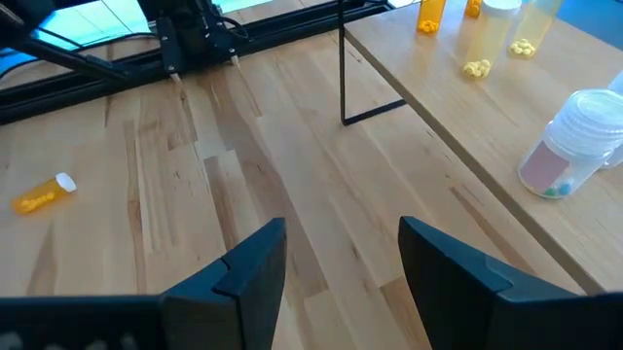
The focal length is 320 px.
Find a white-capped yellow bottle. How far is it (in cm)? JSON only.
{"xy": [492, 28], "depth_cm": 23.7}
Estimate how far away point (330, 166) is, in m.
0.409
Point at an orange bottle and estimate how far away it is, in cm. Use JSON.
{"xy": [56, 188], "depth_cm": 39.7}
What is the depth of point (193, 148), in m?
0.445
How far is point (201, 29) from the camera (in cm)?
54.2
